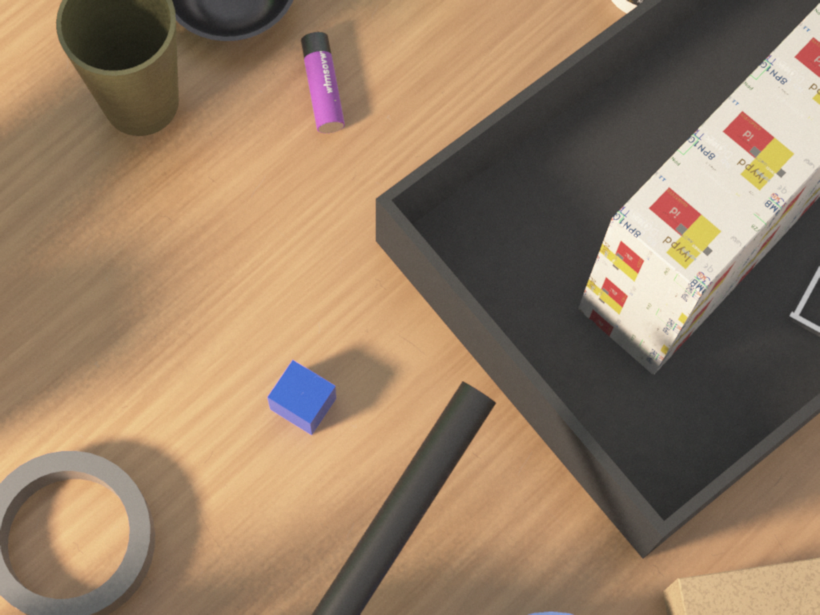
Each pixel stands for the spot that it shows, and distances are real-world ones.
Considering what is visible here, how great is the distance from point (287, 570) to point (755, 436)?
0.30 meters

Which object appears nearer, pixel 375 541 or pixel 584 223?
pixel 375 541

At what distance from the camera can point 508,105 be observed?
3.375ft

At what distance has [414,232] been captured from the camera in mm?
1002

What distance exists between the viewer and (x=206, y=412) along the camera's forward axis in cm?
104.4

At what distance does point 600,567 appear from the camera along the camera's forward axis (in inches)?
40.13

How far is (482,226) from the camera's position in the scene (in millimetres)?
1081

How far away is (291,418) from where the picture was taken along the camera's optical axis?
103.0 cm

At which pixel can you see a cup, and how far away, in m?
(122,48), 1.083 m

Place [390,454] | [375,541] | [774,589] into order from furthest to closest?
[390,454] > [774,589] > [375,541]

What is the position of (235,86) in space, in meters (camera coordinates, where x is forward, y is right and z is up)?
(1.111, -0.115, 0.145)

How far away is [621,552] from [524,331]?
0.15 m

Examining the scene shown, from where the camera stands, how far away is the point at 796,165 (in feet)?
3.02

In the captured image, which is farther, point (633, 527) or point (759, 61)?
point (759, 61)

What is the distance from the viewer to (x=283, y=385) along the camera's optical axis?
101.9 centimetres

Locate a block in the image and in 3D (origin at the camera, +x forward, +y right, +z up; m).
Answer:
[302, 397], at (1.017, -0.065, -0.054)

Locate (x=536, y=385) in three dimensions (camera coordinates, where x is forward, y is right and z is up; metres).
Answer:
(0.975, 0.073, -0.045)

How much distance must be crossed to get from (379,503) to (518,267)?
0.573 feet

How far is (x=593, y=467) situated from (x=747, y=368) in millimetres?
140
